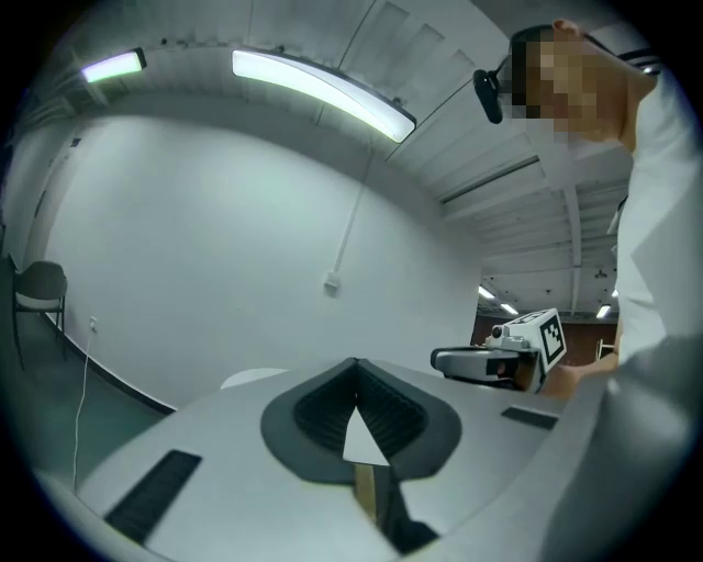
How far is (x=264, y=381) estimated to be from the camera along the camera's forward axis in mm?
69

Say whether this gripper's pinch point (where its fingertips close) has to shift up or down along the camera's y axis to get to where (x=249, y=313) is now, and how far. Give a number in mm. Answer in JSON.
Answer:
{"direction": "down", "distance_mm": 163}

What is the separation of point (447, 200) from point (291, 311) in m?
1.927

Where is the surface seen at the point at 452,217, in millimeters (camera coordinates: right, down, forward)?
(1120, -705, 1661)

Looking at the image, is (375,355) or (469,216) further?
(469,216)

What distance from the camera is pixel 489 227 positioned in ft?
5.701

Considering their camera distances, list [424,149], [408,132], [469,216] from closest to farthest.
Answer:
[408,132] < [424,149] < [469,216]

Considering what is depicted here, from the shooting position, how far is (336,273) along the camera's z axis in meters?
1.180

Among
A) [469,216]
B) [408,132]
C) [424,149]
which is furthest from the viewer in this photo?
[469,216]

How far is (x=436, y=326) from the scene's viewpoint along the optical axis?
1.534 meters

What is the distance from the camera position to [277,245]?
40.98 inches

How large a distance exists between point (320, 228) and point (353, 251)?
0.297 metres

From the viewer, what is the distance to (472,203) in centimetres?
150.3

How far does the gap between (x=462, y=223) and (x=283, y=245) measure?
2.100 meters

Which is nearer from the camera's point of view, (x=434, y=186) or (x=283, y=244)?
(x=283, y=244)

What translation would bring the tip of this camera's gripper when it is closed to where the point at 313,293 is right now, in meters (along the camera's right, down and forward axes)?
(-0.280, 0.042, 1.001)

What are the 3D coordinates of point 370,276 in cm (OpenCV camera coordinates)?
(13.5, -2.8, 128.1)

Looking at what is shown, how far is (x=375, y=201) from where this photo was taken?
134.2 cm

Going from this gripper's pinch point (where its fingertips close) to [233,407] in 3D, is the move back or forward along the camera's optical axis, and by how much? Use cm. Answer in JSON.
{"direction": "back", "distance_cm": 6.6}

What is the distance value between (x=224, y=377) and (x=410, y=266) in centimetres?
167.8

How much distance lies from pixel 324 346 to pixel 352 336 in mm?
215

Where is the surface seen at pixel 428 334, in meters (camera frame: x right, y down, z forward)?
(0.732, 0.531, 1.485)

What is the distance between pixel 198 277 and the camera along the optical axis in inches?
32.94

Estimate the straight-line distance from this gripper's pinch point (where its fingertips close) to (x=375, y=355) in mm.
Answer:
1280

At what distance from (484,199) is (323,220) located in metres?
1.661

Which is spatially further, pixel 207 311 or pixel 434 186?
pixel 434 186

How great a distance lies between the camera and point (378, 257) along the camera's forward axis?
1317mm
